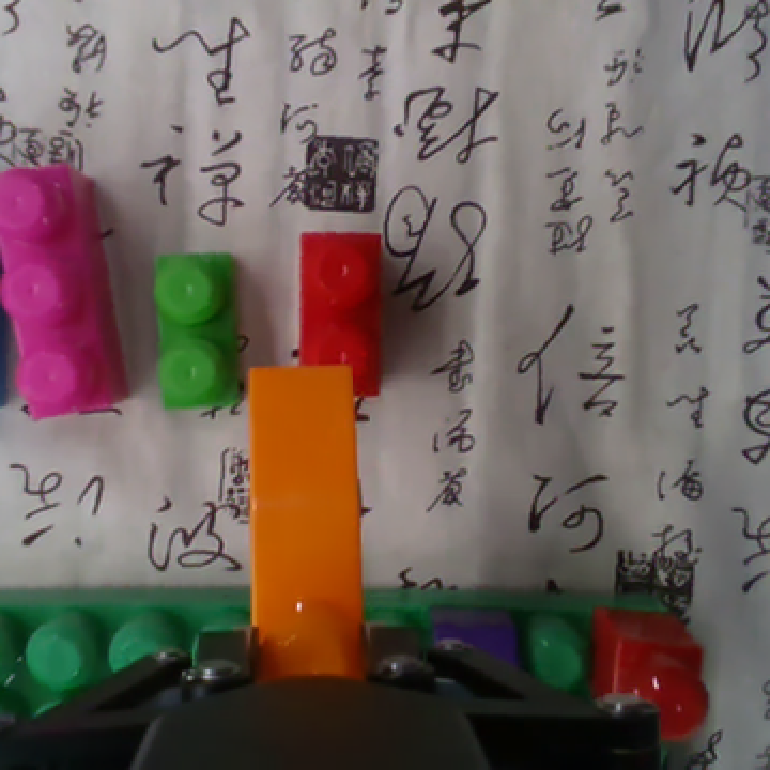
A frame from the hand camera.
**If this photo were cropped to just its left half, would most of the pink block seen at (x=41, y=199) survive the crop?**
Yes

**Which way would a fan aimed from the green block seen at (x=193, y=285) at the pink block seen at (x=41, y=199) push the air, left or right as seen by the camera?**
Left

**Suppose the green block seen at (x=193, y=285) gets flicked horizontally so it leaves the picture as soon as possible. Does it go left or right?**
Left

